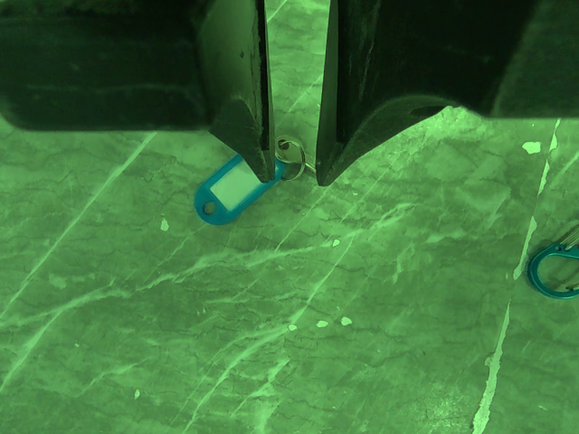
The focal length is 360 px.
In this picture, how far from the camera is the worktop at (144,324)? 0.159 metres
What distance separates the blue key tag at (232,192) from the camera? 0.163 metres
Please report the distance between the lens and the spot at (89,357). 0.157 metres
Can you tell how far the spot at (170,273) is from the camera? 0.161 metres
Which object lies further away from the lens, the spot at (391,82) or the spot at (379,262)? the spot at (379,262)
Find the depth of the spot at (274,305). 0.160 metres
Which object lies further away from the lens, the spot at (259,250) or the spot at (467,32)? the spot at (259,250)
